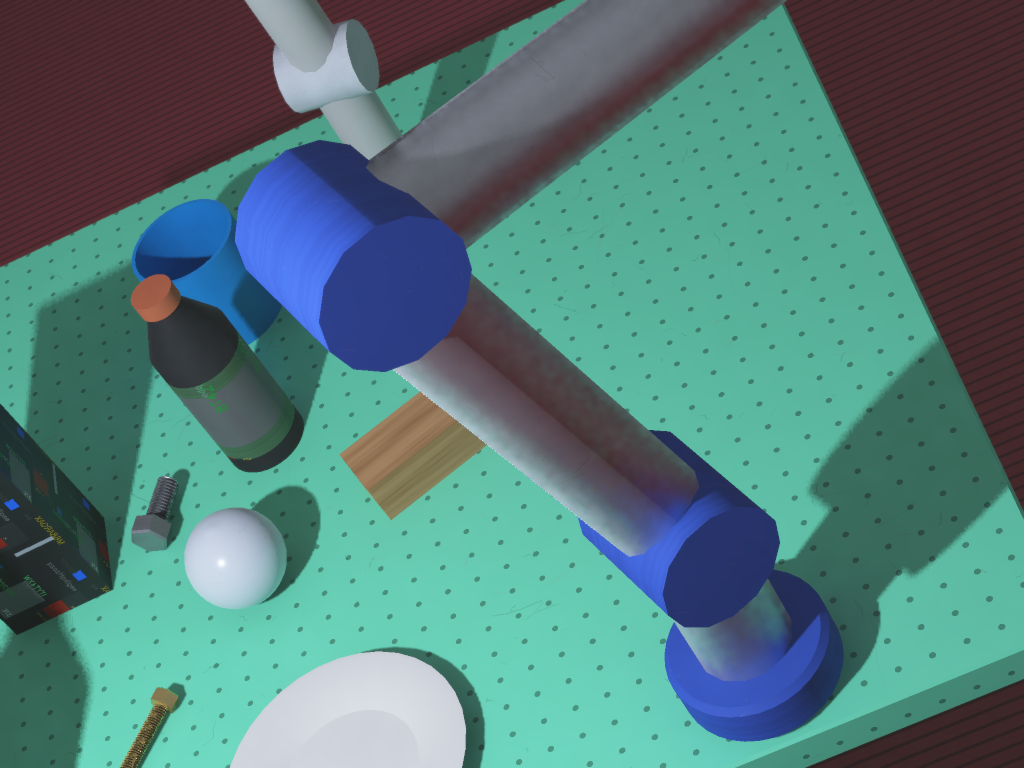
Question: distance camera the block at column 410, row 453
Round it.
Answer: Maybe 1.5m.

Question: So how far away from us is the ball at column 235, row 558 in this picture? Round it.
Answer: Roughly 1.4m from the viewpoint.

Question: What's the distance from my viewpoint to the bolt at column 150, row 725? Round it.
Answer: Maybe 1.4m.

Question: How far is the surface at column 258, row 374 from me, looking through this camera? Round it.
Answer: Approximately 1.5m.

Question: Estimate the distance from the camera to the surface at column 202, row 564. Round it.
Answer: About 1.5m.

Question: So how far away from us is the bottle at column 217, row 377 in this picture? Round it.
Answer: 1.5m.

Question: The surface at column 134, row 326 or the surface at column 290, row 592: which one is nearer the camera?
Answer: Going with the surface at column 290, row 592.

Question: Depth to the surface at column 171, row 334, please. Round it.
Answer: Roughly 1.5m from the viewpoint.

